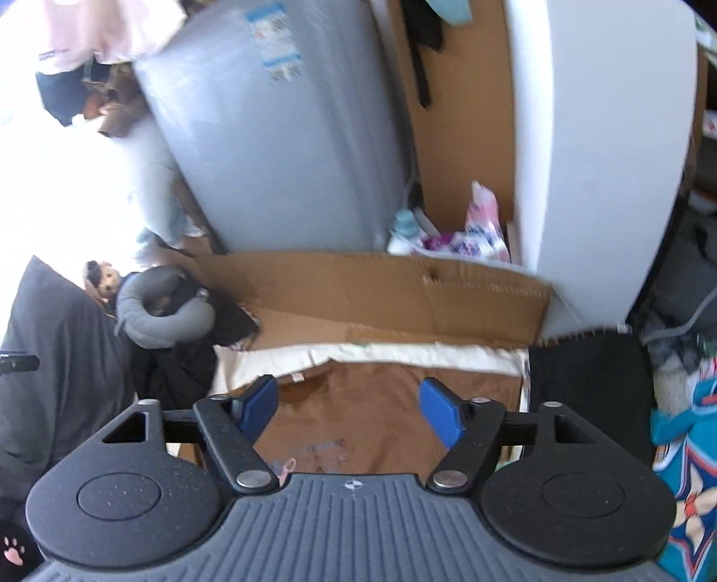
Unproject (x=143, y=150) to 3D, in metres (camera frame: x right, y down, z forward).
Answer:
(-0.505, -0.365, 0.606)

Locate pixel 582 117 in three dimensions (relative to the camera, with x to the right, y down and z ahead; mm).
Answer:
(297, -247, 313)

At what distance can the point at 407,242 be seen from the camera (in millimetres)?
694

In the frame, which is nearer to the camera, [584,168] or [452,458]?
[452,458]

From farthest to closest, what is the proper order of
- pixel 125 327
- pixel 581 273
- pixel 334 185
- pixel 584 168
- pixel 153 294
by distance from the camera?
pixel 153 294, pixel 125 327, pixel 334 185, pixel 581 273, pixel 584 168

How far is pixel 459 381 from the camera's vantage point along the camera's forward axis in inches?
25.69

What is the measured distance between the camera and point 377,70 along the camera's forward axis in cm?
62.6

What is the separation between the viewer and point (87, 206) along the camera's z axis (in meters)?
0.69

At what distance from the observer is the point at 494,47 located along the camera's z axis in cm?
49.1

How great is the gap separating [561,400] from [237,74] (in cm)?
80.0

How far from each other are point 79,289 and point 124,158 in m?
0.37

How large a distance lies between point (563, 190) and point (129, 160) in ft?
2.92

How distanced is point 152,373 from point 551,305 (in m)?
0.96

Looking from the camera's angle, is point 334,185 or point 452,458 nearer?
point 452,458

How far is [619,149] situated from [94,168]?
109.4 centimetres

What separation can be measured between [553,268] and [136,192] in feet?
3.00

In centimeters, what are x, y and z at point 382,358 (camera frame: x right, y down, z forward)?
(5.5, 12.1, 74.5)

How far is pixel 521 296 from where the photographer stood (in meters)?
0.54

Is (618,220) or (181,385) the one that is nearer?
(618,220)

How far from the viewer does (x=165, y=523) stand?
4.0cm

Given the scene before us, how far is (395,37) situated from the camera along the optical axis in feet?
1.77

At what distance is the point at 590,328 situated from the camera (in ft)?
1.85

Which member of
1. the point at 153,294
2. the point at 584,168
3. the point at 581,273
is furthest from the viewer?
the point at 153,294
